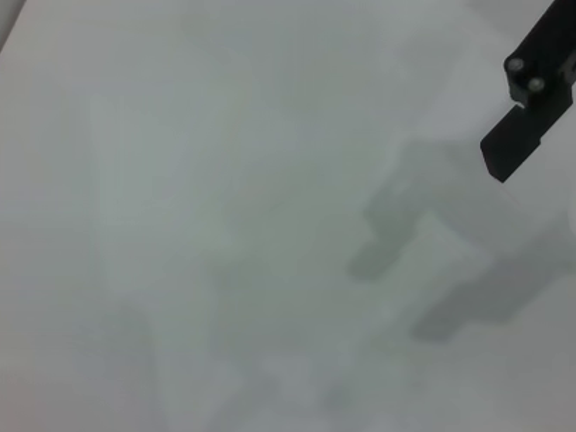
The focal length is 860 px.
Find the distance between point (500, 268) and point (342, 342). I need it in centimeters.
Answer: 7.5 centimeters
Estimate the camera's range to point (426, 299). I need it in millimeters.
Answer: 372 millimeters
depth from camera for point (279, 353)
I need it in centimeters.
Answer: 36.7 centimeters
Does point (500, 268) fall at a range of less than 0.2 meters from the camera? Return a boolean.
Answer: False
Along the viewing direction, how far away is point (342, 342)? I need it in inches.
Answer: 14.4 inches
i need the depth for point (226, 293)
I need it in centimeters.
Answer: 38.3 centimeters
